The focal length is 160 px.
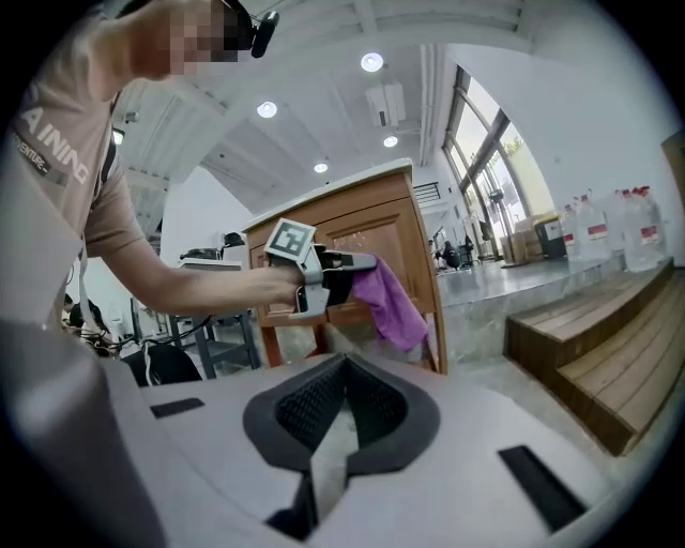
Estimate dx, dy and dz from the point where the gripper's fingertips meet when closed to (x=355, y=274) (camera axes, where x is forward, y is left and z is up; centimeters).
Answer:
(19.3, -2.2, 5.2)

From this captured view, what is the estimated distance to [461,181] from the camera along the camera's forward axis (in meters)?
4.092

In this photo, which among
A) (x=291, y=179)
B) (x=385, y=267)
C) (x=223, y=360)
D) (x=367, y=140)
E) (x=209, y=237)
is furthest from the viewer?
(x=291, y=179)

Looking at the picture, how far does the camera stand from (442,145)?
4478mm

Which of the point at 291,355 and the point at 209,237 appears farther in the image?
the point at 209,237

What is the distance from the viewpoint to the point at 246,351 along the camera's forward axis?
38.36 inches

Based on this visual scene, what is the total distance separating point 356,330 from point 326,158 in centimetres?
748.6

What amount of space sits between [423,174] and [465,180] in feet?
7.414

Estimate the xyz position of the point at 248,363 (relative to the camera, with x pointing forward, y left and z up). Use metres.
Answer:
(1.017, 0.746, -0.676)

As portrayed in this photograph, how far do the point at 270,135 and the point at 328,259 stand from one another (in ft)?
22.569

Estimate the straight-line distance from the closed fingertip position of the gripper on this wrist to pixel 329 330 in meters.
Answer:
0.796

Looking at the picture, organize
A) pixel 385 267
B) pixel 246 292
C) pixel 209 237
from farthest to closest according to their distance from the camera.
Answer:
pixel 209 237
pixel 385 267
pixel 246 292

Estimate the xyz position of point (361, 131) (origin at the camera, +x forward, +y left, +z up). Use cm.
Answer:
(477.4, -49.9, 525.9)

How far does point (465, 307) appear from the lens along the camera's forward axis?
0.639 m

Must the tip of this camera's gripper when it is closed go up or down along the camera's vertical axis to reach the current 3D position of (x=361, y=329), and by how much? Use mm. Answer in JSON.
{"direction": "down", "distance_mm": 229}

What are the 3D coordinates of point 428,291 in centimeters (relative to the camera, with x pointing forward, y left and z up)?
(34.6, -18.5, -4.0)

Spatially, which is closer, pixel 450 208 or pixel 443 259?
pixel 443 259

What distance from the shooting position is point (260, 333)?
51.7 cm

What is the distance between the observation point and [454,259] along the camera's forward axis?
12.063 ft

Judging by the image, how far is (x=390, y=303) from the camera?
0.290 metres

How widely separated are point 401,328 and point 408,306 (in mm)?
41

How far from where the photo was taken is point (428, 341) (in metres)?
0.636

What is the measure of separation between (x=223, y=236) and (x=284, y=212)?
4.041 meters

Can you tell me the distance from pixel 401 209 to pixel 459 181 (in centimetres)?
610.4

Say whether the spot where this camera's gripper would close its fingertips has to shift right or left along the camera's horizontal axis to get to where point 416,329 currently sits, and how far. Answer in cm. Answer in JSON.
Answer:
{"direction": "right", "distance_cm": 13.1}

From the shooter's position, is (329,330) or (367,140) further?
(367,140)

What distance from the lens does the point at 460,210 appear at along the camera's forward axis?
4577mm
